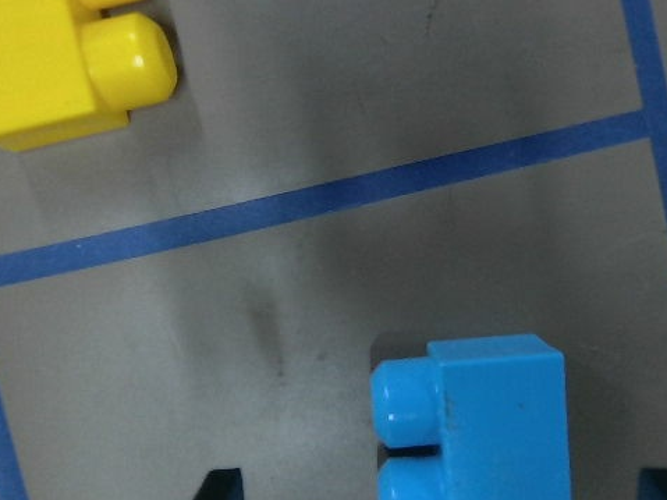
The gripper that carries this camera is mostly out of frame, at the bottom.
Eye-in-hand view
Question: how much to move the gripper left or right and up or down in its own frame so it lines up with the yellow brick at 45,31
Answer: It's 10.9 centimeters to the left and 11.4 centimeters up in the gripper's frame.

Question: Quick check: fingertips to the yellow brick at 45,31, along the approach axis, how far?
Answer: Roughly 2.9 centimeters ahead of the tips.

